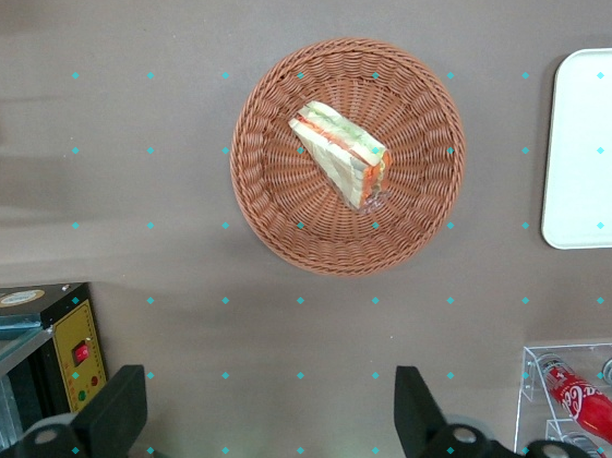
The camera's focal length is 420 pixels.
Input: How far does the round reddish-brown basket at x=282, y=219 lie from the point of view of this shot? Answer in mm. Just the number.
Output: 576
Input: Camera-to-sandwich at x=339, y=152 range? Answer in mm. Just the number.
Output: 474
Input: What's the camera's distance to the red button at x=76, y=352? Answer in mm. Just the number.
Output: 564
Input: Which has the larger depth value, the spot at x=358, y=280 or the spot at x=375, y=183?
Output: spot at x=358, y=280
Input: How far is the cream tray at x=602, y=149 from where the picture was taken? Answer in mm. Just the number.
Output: 573
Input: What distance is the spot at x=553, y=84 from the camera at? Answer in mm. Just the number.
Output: 558
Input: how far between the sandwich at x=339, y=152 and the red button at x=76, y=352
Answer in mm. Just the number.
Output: 439
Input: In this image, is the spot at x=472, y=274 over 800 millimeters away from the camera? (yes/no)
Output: No.
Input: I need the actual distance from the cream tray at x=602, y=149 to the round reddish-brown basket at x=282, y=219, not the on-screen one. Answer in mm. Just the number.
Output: 445
